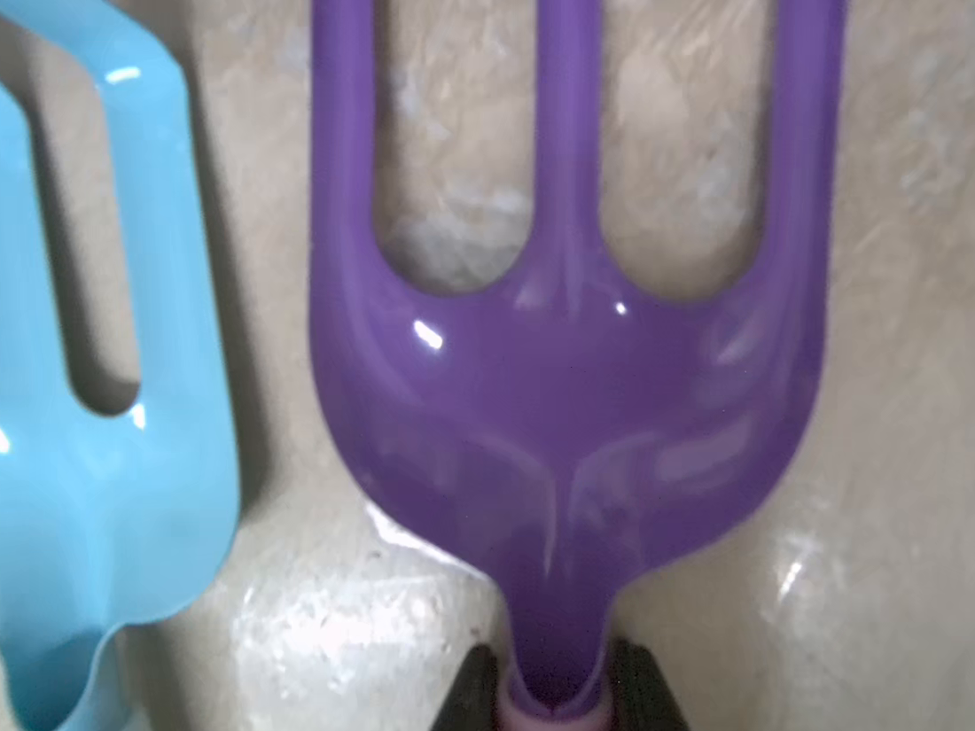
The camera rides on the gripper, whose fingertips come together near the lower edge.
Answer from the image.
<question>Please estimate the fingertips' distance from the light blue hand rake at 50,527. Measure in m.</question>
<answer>Approximately 0.087 m.</answer>
